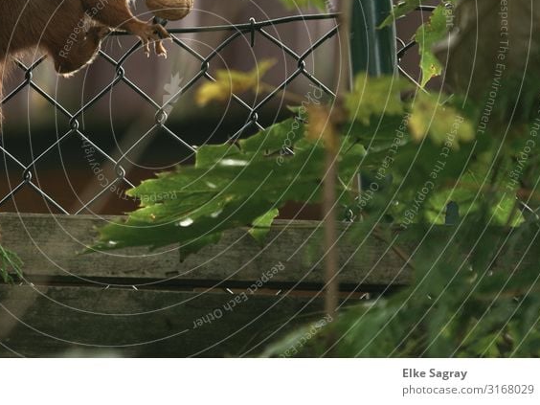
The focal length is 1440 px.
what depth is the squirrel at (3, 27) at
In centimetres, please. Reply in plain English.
129 cm, roughly.
